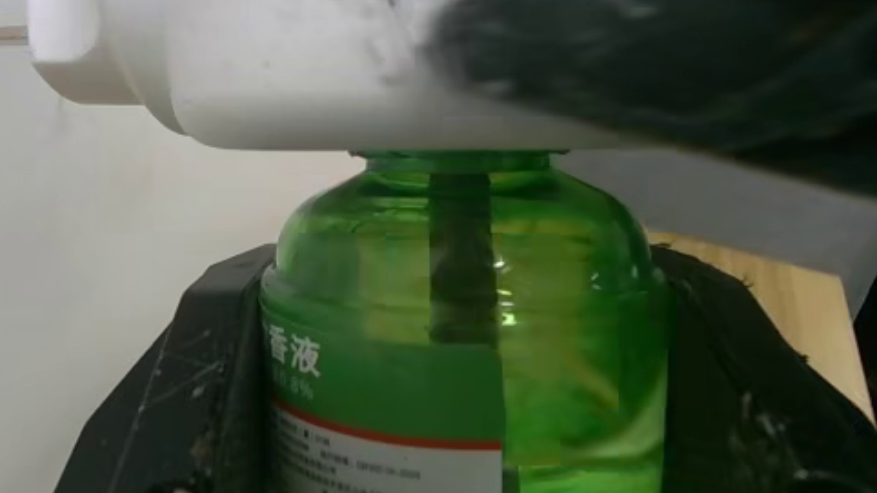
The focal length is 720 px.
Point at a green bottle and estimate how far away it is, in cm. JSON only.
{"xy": [504, 430], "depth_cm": 6.4}
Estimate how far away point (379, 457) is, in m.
0.065
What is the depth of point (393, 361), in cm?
6.3
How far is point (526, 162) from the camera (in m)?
0.071
